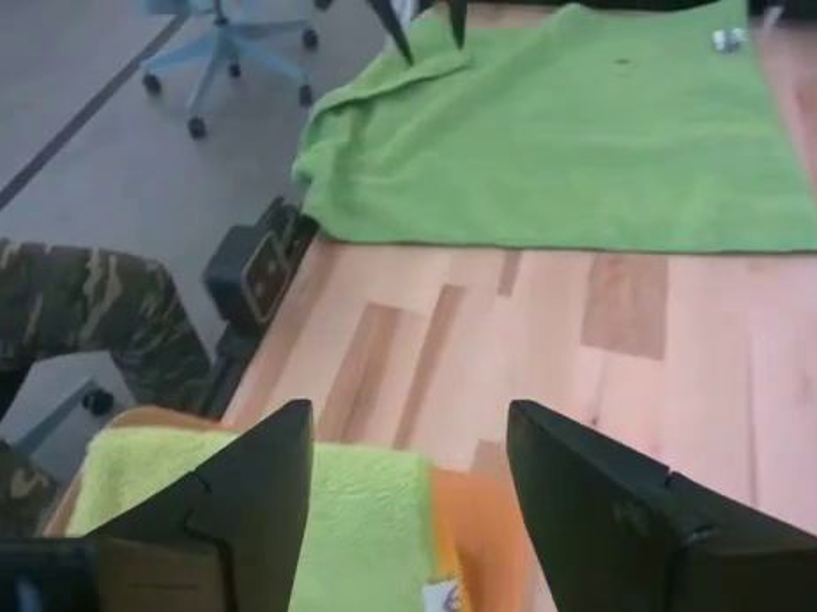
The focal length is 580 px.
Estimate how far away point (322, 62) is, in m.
2.078
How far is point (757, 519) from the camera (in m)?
0.062
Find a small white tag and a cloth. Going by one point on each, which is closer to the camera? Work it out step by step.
Small white tag: pixel (442, 593), depth ≈ 21.1 cm
Cloth: pixel (584, 133), depth ≈ 44.3 cm
Comparison: 21.1 < 44.3
Answer: small white tag
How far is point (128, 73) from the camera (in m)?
2.191
